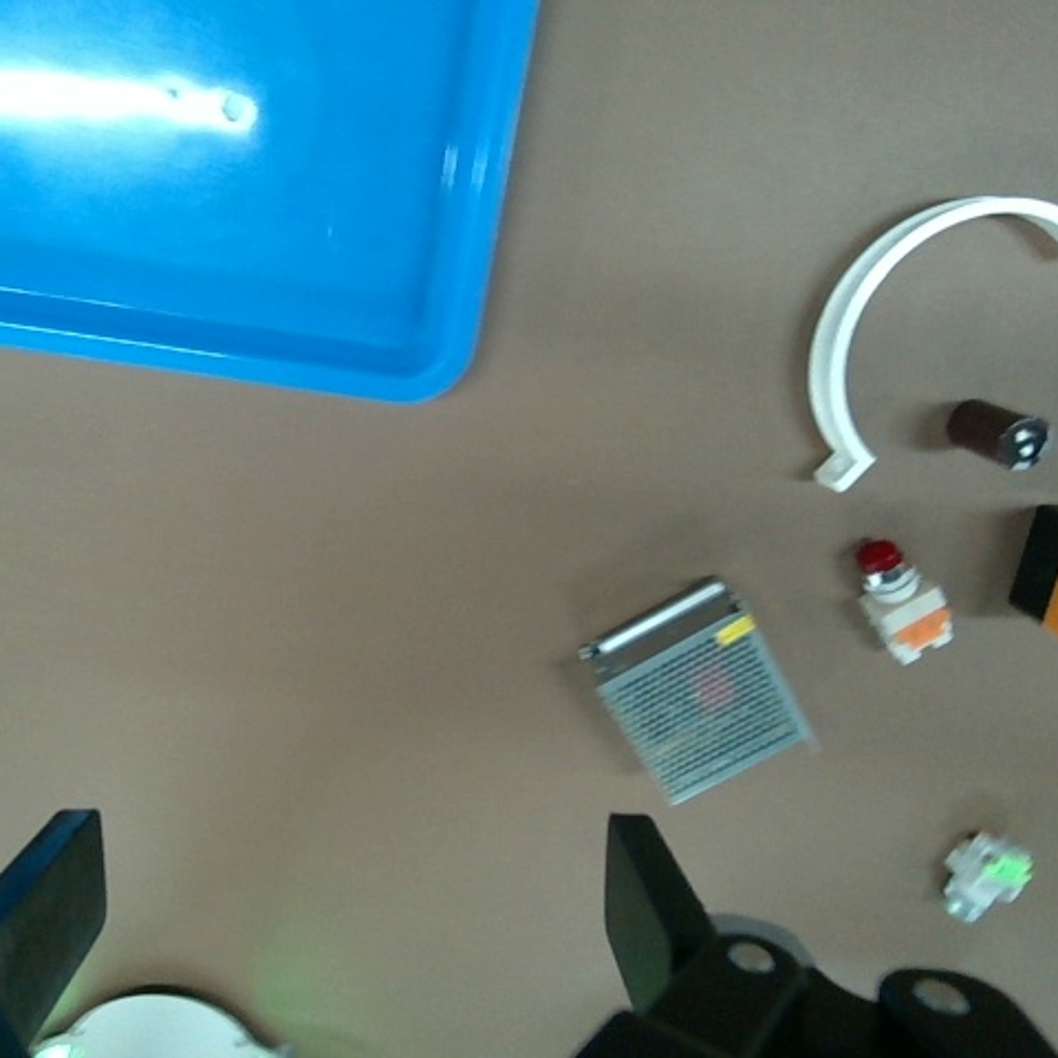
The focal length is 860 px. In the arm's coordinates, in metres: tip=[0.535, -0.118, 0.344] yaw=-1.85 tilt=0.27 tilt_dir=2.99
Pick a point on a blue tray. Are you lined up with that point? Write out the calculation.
Blue tray: at (232, 188)
Spot straight below the gripper: (367, 436)
Gap right in the image ≈ -0.067 m
Gap up in the image ≈ 0.135 m
Image right, in the arm's axes = (cos(yaw), sin(yaw)) = (cos(-1.85), sin(-1.85)) = (-0.276, -0.961)
Image up, in the arm's axes = (-sin(yaw), cos(yaw)) = (0.961, -0.276)
Move = gap right · image right + gap up · image up = -0.067 · (-0.276, -0.961) + 0.135 · (0.961, -0.276) = (0.148, 0.027) m
New position = tip + move = (0.535, -0.118) + (0.148, 0.027) = (0.683, -0.091) m
Distance to move = √(0.148² + 0.027²) = 0.150 m
Lined up (within 0.02 m)? 0.150 ≥ 0.02, so no
